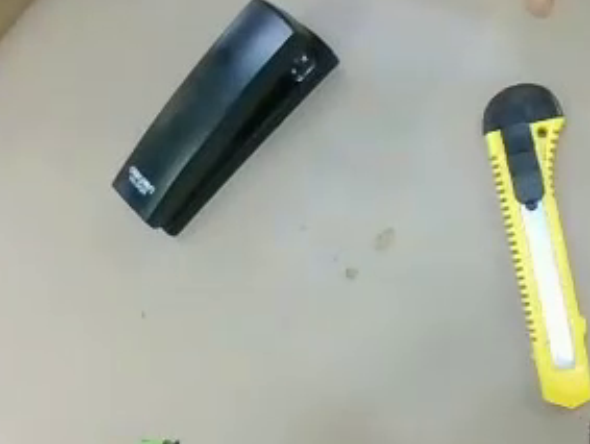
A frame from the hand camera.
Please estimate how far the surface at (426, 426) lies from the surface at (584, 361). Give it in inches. 3.0
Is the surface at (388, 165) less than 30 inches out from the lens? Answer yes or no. yes
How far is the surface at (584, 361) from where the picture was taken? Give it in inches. 12.3
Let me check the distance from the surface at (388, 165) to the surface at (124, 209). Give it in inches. 5.3
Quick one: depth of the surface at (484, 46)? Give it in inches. 13.6
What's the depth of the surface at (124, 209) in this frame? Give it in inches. 14.9
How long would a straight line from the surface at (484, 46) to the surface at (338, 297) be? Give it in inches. 5.4
